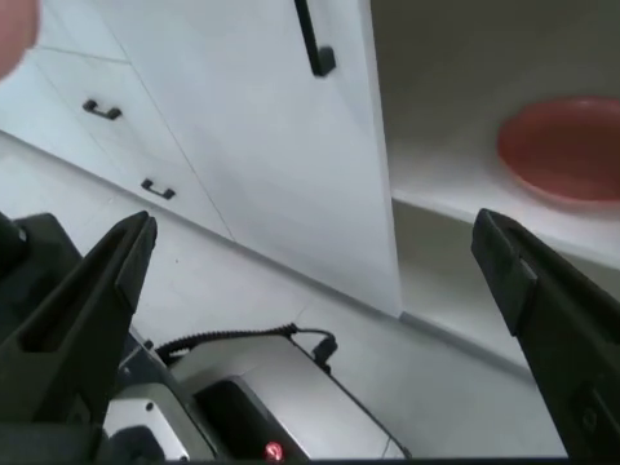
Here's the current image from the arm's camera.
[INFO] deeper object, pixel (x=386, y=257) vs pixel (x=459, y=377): pixel (x=459, y=377)
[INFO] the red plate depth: 17.6 inches
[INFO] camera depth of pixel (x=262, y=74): 15.8 inches
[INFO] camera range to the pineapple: not in frame
